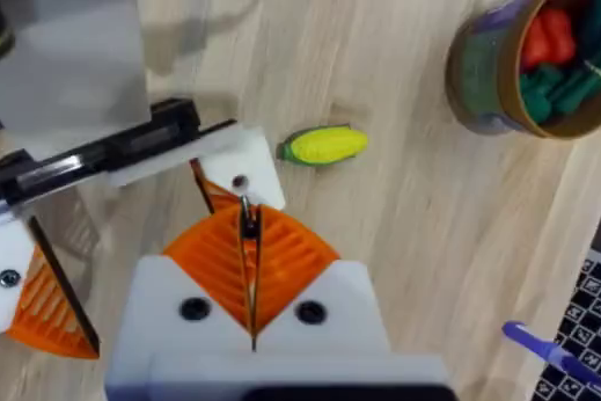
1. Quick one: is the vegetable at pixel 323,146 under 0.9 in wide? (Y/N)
N.
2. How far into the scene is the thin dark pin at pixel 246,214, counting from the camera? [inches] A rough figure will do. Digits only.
8
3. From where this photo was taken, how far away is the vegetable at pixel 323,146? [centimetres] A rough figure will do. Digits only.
41
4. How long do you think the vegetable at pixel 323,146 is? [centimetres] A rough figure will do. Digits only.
9
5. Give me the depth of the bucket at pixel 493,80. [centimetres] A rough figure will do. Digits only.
39
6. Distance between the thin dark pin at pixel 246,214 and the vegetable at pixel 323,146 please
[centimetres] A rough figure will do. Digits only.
24
